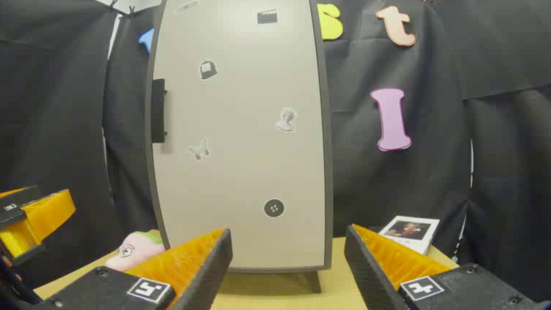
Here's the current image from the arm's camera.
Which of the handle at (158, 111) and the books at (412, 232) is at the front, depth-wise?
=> The handle sits closer.
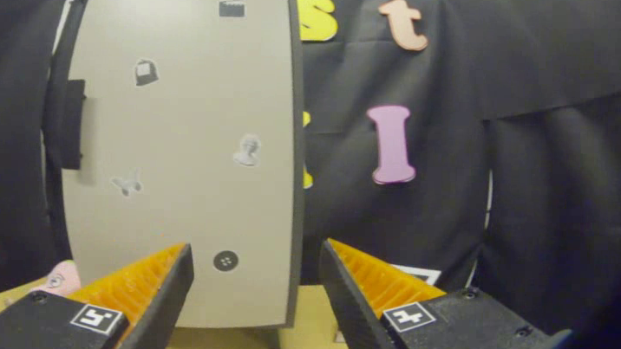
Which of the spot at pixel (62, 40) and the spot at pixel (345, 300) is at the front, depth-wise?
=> The spot at pixel (345, 300) sits closer.
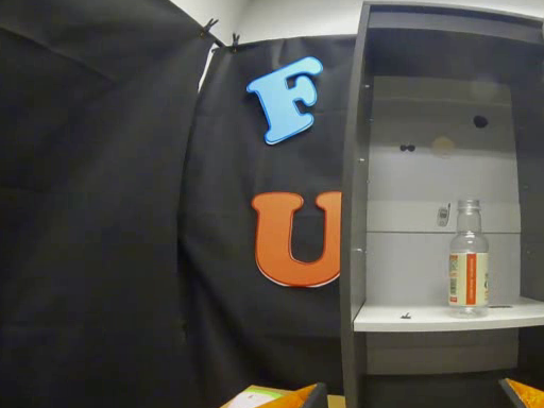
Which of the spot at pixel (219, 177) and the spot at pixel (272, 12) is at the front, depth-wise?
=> The spot at pixel (219, 177) sits closer.
